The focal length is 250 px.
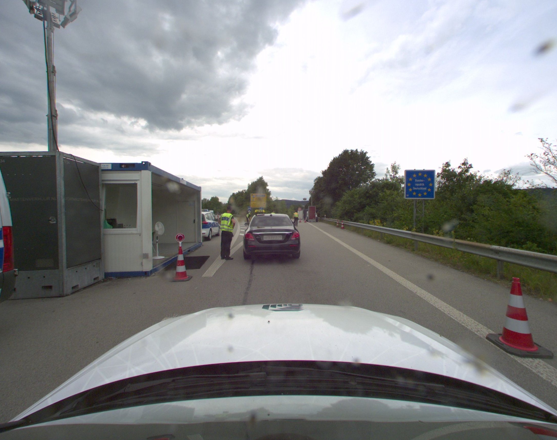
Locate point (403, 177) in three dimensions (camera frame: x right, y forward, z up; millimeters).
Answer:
(6522, 12790, 2203)

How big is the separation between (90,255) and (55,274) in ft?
3.48

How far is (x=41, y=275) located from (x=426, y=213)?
16323 mm

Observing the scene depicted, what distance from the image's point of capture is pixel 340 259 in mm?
7861

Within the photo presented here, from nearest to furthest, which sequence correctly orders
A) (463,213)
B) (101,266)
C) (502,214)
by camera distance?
(101,266), (502,214), (463,213)

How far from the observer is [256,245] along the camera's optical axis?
7201 millimetres

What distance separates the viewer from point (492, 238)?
842 centimetres

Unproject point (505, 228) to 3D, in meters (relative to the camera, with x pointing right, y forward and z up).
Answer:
(7.21, 7.83, -0.26)

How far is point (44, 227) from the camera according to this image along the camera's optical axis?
4.67 metres

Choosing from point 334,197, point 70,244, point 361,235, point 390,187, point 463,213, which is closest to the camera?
point 70,244

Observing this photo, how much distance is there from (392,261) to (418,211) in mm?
10321

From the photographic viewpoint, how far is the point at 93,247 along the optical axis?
5.52 m

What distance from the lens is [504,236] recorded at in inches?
315

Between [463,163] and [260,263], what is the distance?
12344 mm

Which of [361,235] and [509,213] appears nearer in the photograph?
[509,213]

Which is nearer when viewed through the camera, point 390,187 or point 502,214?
point 502,214

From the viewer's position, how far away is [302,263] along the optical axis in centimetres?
732

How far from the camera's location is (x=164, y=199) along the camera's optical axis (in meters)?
11.8

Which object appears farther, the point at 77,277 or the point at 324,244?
the point at 324,244

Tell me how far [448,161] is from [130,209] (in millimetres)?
15508

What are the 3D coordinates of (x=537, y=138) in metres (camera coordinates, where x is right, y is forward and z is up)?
(9.70, 9.09, 3.03)

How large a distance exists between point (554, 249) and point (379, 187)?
16.7 metres

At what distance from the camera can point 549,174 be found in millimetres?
9690
